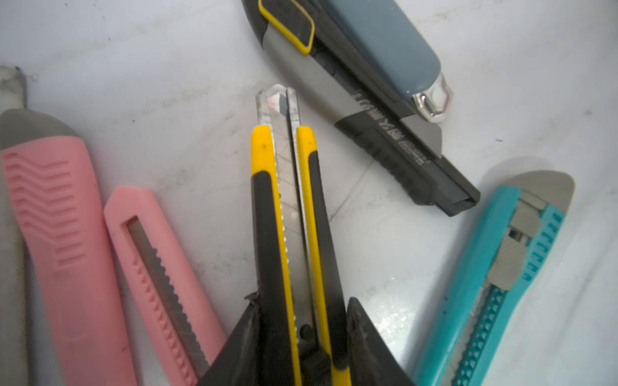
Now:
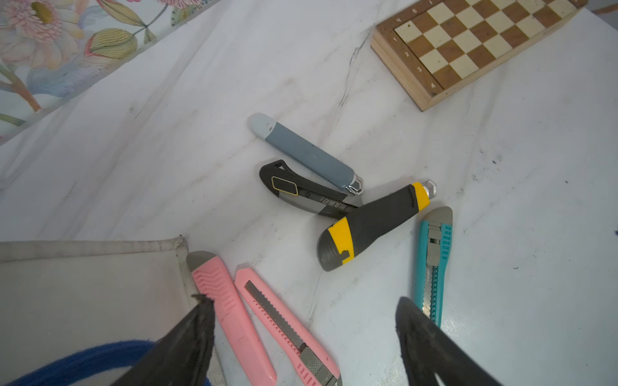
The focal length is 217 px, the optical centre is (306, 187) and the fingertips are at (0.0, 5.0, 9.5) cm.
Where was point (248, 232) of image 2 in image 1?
[172, 114]
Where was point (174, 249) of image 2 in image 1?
out of view
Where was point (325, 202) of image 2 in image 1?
[362, 105]
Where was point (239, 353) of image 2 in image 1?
[70, 371]
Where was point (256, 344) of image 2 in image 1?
[116, 356]
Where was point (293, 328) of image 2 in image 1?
[200, 343]
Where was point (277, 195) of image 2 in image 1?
[261, 37]
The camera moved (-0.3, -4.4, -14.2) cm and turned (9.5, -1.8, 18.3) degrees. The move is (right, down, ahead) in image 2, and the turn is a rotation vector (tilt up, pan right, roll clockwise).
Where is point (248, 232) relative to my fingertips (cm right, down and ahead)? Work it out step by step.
Match in image 1: (172, 114)
Lens distortion: small
Without the rotation = (172, 114) rotated by (-9.5, 1.8, -18.3) degrees = (174, 195)
Shift in x = 174 − 248 = -74 px
Pixels from centre = 174 − 306 = -132 px
Depth = (focal length × move right − pixels from centre × move ahead) ÷ shift = (217 × (-0.3) − (-132) × (-14.2)) ÷ (-74) = (-65.1 − 1874.4) ÷ (-74) = -1939.5 ÷ (-74) = 26.2 cm
Right of the camera ≈ -6.9 cm
Down from the camera ≈ 5.0 cm
Offset = (right, down, depth) − fingertips = (-6.9, 5.0, 26.2) − (0.0, 5.0, 9.5) = (-6.9, 0.0, 16.7) cm
Between the fingers? no
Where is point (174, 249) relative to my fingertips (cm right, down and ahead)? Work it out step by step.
Match in image 1: out of view, so can't triangulate
Depth ≈ 25.6 cm
Right of the camera ≈ -15.6 cm
Down from the camera ≈ 6.8 cm
Offset = (right, down, depth) − fingertips = (-15.6, 6.8, 25.6) − (0.0, 5.0, 9.5) = (-15.6, 1.8, 16.1) cm
Between the fingers? no
